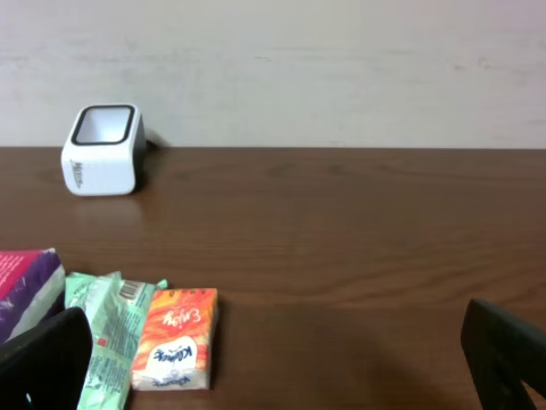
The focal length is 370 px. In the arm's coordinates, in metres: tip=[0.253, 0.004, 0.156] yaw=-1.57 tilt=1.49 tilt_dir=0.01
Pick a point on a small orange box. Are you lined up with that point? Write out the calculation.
Small orange box: at (171, 368)
Spot straight below the gripper: below the image
Offset right in the image: about -0.066 m
Offset up in the image: about 0.090 m
Image right, in the arm's axes = (cos(yaw), sin(yaw)) = (cos(-1.57), sin(-1.57)) = (0.001, -1.000)
Image up, in the arm's axes = (-sin(yaw), cos(yaw)) = (1.000, 0.001)
Move = offset right * image right + offset up * image up = -0.066 * (0.001, -1.000) + 0.090 * (1.000, 0.001) = (0.090, 0.066) m
Goal = tip + move = (0.253, 0.004) + (0.090, 0.066) = (0.343, 0.070) m
Length of the move = sqrt(0.090^2 + 0.066^2) = 0.112 m
Lined up (within 0.02 m)? 0.112 >= 0.02, so no
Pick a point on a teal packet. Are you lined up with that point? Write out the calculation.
Teal packet: at (112, 297)
Spot straight below the gripper: below the image
Offset right in the image: about -0.123 m
Offset up in the image: about 0.142 m
Image right, in the arm's axes = (cos(yaw), sin(yaw)) = (cos(-1.57), sin(-1.57)) = (0.001, -1.000)
Image up, in the arm's axes = (-sin(yaw), cos(yaw)) = (1.000, 0.001)
Move = offset right * image right + offset up * image up = -0.123 * (0.001, -1.000) + 0.142 * (1.000, 0.001) = (0.142, 0.123) m
Goal = tip + move = (0.253, 0.004) + (0.142, 0.123) = (0.395, 0.127) m
Length of the move = sqrt(0.142^2 + 0.123^2) = 0.188 m
Lined up (within 0.02 m)? 0.188 >= 0.02, so no
